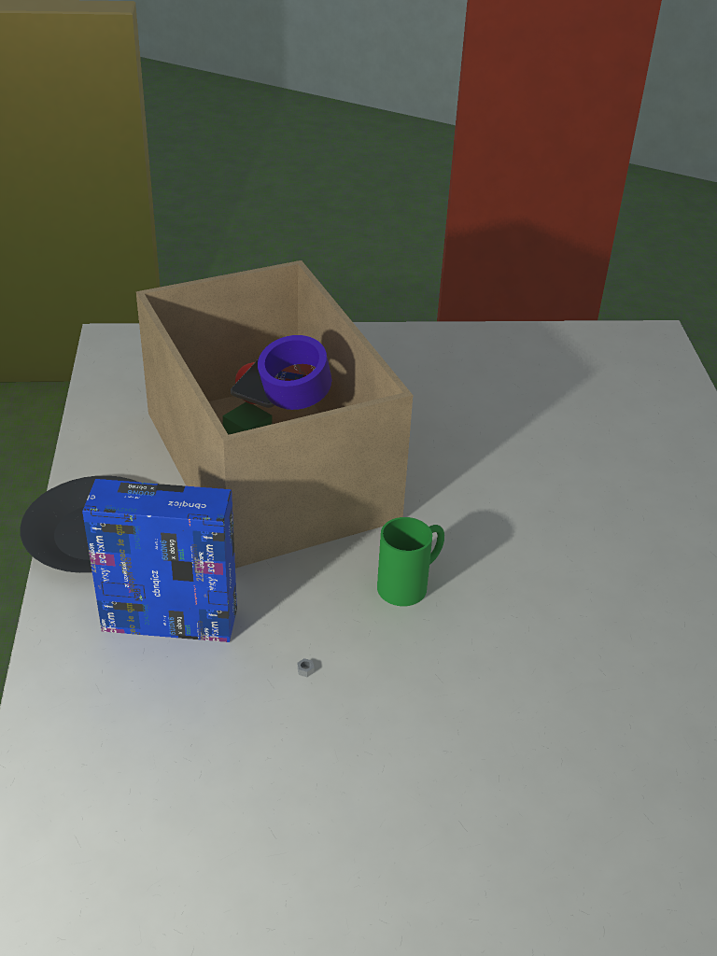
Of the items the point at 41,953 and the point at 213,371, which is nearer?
the point at 41,953

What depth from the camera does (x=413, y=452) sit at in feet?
5.70

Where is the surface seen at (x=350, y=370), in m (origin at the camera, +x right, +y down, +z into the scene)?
(-0.011, -0.155, 1.634)

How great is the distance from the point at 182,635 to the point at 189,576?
0.351ft

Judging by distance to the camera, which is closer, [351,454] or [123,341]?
[351,454]

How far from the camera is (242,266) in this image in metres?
3.96

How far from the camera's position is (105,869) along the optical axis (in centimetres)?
118.2

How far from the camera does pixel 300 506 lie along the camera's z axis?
151.2 cm

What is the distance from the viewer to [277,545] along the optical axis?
60.60 inches

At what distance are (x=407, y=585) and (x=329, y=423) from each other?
0.23 meters

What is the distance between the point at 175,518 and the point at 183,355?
19.75 inches

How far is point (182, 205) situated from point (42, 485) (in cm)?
166.0

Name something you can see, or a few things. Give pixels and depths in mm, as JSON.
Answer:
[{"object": "nut", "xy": [303, 670], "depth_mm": 1385}, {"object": "mug", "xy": [406, 567], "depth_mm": 1442}]

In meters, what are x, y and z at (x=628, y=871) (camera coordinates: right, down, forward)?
(0.287, 0.417, 1.203)

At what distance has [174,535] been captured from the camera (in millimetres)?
1317

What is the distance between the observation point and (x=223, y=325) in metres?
1.74

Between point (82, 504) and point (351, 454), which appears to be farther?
point (82, 504)

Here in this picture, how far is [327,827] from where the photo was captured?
1.23 metres
